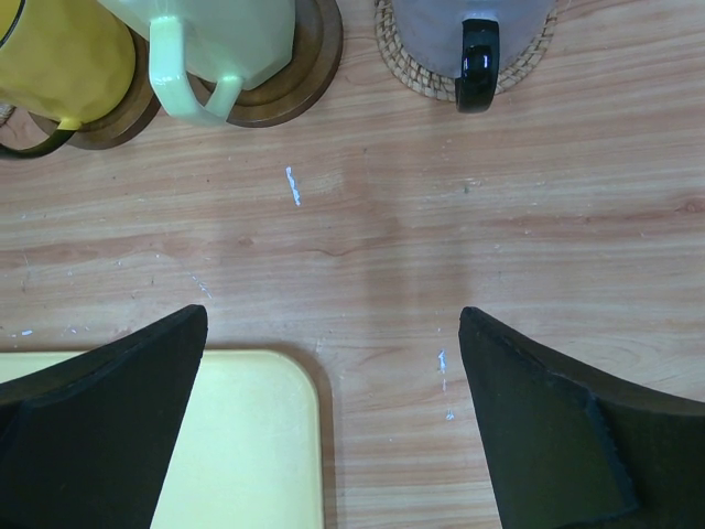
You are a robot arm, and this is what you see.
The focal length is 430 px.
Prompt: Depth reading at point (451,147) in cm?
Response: Around 25.9 centimetres.

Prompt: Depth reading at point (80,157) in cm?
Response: Around 30.0 centimetres.

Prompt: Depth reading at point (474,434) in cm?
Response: Around 25.1 centimetres.

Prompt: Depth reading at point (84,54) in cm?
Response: Around 23.9 centimetres.

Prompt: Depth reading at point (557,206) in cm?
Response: Around 24.8 centimetres.

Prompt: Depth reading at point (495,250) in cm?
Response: Around 25.3 centimetres.

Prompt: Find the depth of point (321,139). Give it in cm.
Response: 27.3 centimetres or so.

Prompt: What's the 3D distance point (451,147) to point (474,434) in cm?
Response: That's roughly 17.2 centimetres.

